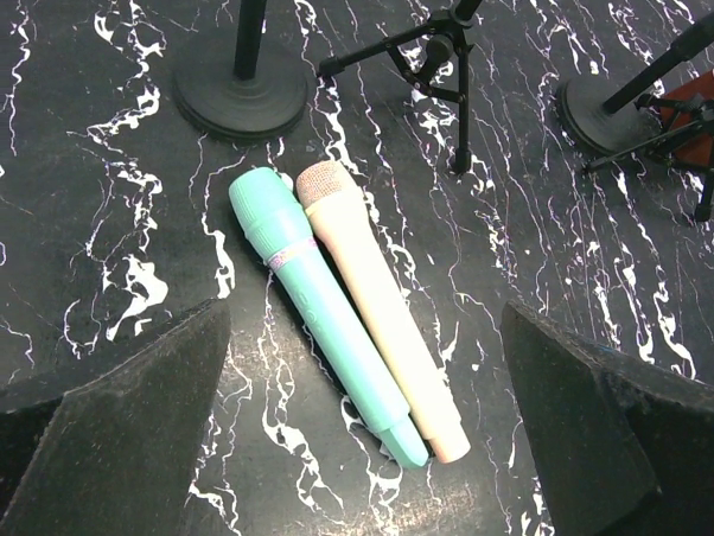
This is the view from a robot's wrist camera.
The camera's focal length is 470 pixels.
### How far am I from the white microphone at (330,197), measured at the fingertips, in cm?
19.5 centimeters

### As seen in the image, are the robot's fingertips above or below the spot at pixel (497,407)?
above

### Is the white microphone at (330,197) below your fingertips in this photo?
no

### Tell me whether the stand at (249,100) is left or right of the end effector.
left

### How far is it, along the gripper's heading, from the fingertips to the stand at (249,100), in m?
0.252 meters

